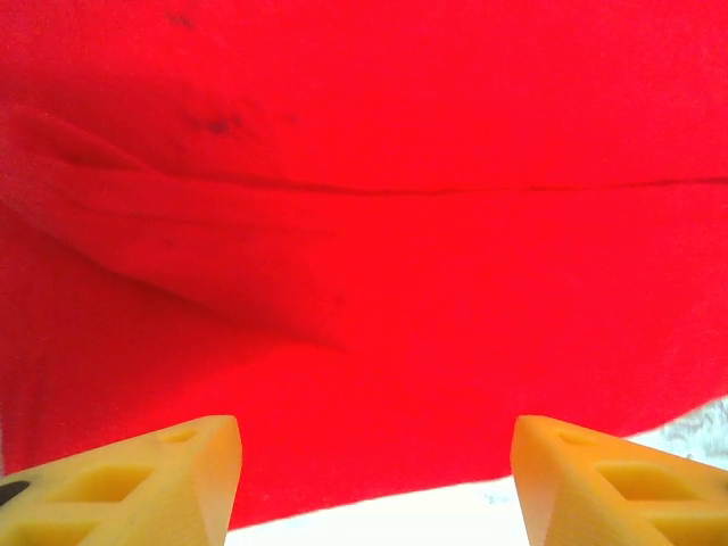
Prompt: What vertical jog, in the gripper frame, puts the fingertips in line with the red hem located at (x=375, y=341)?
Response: Shift 2.5 centimeters down.

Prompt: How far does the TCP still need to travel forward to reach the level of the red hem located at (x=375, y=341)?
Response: Looks like 7.4 centimeters.

